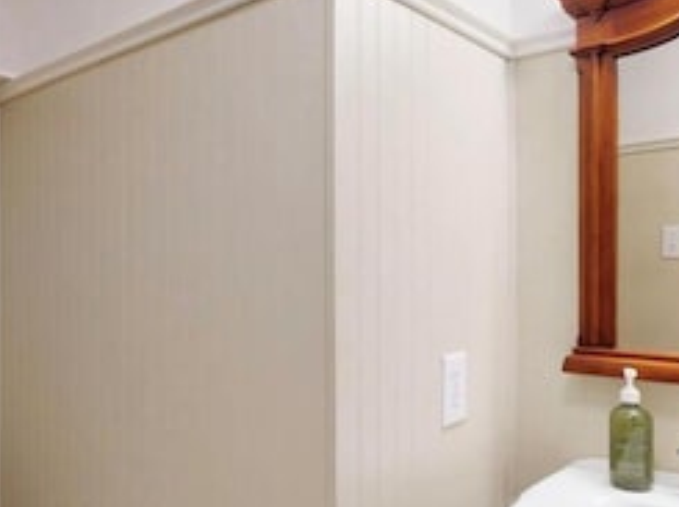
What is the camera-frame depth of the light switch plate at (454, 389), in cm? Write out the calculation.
Edge pixels: (454, 351), (453, 427)
Physical size across the view ~ 15.0 cm
Size in the image = sqrt((454 - 453)**2 + (427 - 351)**2) = 76 px
Focal length ~ 700 px
Distance = focal length * physical size / size in the image = 700 * 15.0 / 76 = 138.2 cm
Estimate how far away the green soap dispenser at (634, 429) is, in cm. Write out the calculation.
Edge pixels: (630, 366), (630, 491)
Physical size across the view ~ 22.8 cm
Size in the image = 491 - 366 = 125 px
Distance = focal length * physical size / size in the image = 700 * 22.8 / 125 = 127.7 cm
